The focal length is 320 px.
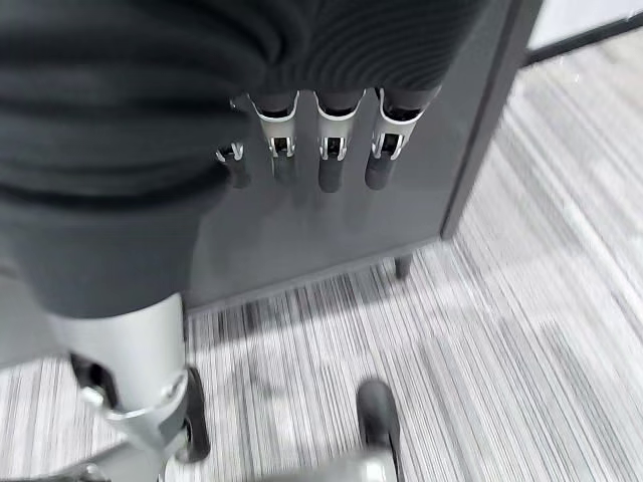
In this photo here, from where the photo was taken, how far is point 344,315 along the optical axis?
2.184 ft

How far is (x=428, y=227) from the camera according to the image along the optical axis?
376 mm

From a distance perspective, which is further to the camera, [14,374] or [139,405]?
[14,374]

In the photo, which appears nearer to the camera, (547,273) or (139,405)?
(139,405)

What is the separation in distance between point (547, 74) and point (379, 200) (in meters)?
0.80

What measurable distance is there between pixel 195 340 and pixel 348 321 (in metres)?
0.35

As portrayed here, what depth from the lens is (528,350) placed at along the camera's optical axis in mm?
566

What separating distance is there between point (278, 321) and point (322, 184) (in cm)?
54.3

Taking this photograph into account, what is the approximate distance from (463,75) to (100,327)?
230 mm

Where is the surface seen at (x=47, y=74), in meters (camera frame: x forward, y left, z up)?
(0.040, 0.033, 0.023)

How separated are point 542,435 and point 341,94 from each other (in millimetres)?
649

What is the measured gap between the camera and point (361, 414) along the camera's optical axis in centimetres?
57.0

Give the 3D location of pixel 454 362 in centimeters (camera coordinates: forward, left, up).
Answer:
(58.6, -27.2, -19.3)

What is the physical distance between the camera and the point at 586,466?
48.8 centimetres

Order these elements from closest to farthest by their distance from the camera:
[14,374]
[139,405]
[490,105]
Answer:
1. [139,405]
2. [490,105]
3. [14,374]

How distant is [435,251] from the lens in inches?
26.49

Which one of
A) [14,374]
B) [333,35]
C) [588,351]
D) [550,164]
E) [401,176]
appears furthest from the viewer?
[14,374]

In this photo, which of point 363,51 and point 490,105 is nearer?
point 363,51

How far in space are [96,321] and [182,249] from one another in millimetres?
48

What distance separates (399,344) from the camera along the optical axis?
2.029 feet

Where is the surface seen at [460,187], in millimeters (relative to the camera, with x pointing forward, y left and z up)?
(312, -151, 68)

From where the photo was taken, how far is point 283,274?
422mm

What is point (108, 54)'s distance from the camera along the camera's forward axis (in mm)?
41
